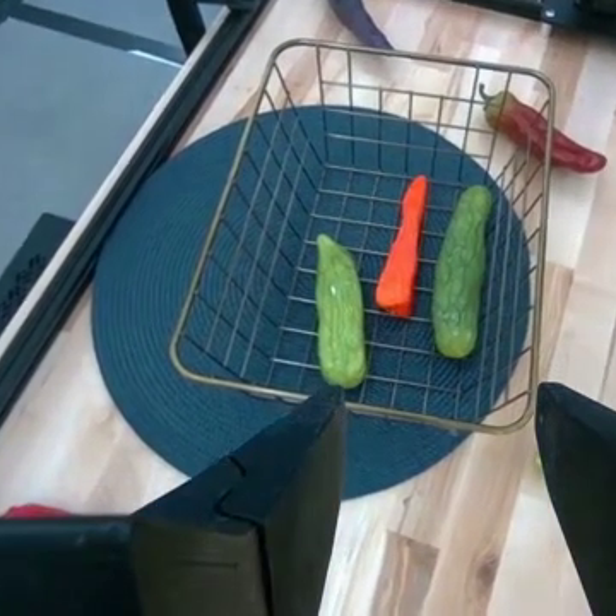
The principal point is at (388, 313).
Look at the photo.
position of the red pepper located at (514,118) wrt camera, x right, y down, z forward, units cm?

12.0, -18.7, 53.0

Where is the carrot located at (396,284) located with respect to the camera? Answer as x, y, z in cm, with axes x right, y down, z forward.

0.6, -2.4, 45.8

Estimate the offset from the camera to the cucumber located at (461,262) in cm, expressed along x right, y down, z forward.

5.9, -4.2, 45.5

